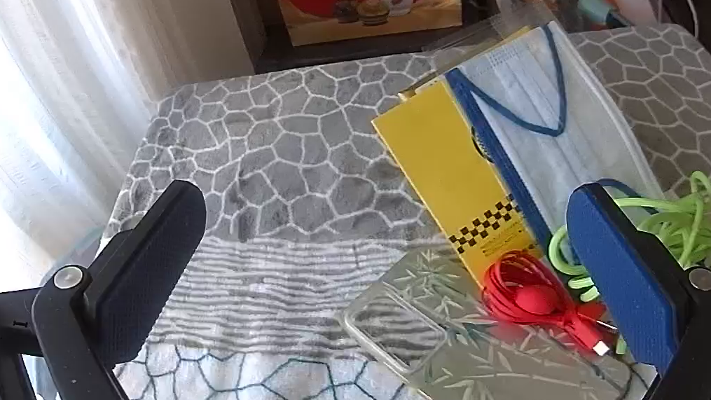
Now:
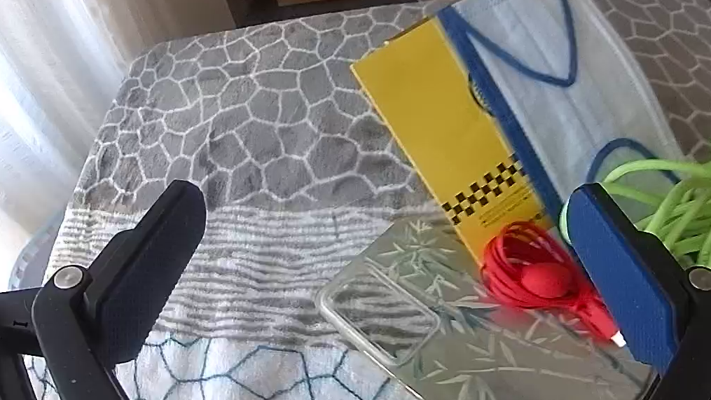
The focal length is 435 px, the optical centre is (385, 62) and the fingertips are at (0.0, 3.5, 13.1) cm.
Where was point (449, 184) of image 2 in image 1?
[454, 219]
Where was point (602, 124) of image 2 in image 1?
[587, 167]
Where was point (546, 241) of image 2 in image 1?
[537, 267]
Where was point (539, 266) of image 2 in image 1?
[531, 288]
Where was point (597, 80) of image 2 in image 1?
[584, 129]
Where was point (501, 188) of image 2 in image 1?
[499, 223]
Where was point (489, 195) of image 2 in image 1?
[489, 229]
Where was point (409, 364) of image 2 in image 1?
[420, 371]
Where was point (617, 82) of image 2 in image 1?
[602, 130]
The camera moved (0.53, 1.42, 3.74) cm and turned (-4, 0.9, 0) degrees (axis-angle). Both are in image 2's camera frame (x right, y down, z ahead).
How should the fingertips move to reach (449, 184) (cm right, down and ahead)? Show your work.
In image 1: (454, 219)
Lens distortion: small
With the camera's turn undone = (454, 219) rotated by (4, -0.9, 0) degrees = (446, 185)
Parallax in x = 446 − 449 = -3 px, too small to triangulate
Depth by eye ≈ 19.6 cm
Right of the camera ≈ 3.0 cm
Down from the camera ≈ 5.7 cm
Offset = (right, down, depth) − fingertips = (3.0, 5.7, 19.6) − (0.0, 3.5, 13.1) = (3.0, 2.2, 6.5) cm
If I closed now, would that point be between the fingertips? no
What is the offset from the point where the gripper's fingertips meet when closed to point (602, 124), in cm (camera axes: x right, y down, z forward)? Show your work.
In image 1: (587, 167)
Lens distortion: too large to triangulate
Depth by eye ≈ 20.7 cm
Right of the camera ≈ 11.4 cm
Down from the camera ≈ 3.3 cm
Offset = (right, down, depth) − fingertips = (11.4, 3.3, 20.7) − (0.0, 3.5, 13.1) = (11.4, -0.2, 7.6) cm
If I closed now, would that point be between the fingertips? no
